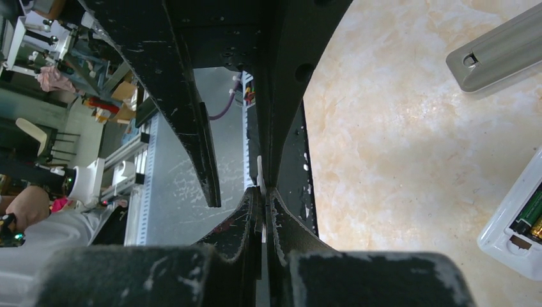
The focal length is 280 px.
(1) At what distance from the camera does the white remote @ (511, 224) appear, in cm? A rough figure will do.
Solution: ~22 centimeters
